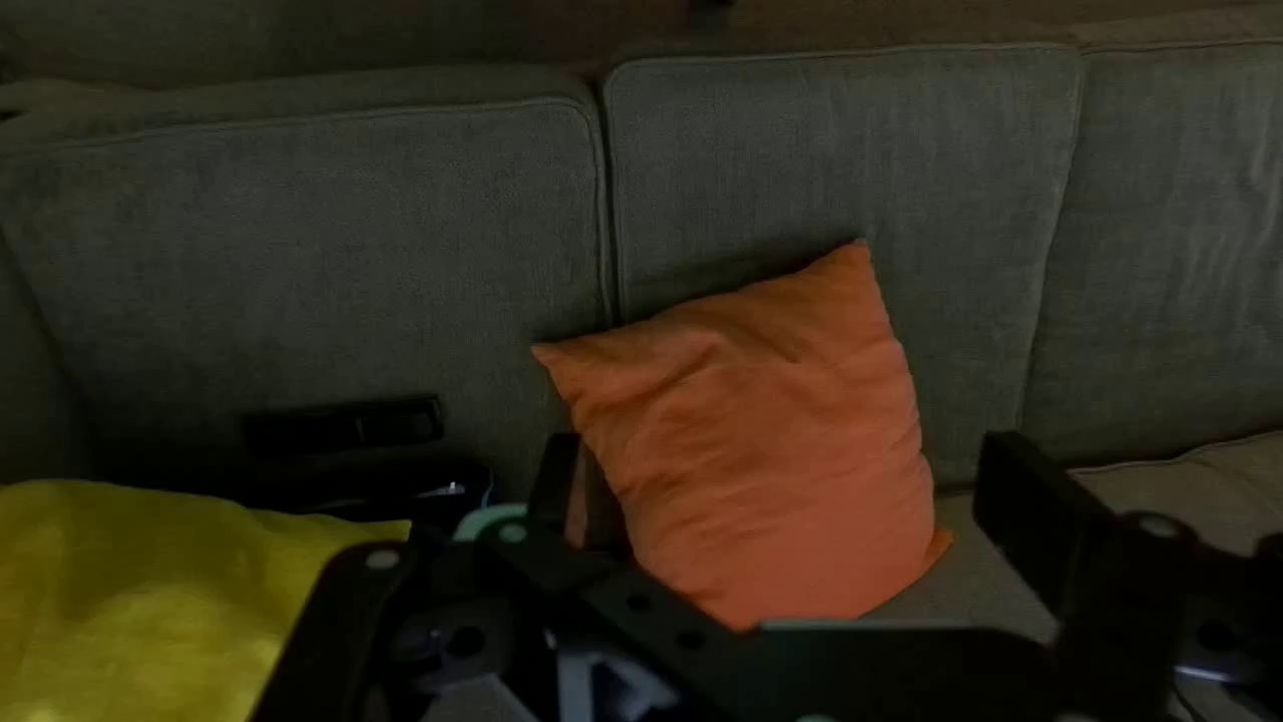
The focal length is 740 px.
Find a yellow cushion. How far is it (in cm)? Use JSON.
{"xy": [157, 580], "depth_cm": 56.5}
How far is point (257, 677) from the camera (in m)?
0.57
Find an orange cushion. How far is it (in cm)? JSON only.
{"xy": [742, 399], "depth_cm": 78.8}
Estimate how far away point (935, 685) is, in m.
0.09
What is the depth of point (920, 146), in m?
0.83
